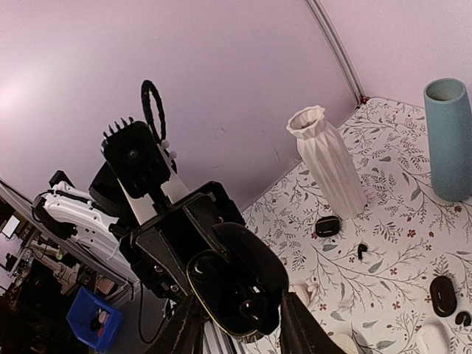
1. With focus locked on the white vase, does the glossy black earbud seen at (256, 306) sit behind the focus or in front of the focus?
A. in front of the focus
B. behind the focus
A. in front of the focus
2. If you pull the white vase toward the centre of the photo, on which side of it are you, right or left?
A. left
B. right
A. left
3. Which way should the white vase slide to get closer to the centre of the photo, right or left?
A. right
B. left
B. left
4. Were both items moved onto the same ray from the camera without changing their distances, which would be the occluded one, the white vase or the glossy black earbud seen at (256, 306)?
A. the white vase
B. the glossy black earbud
A. the white vase
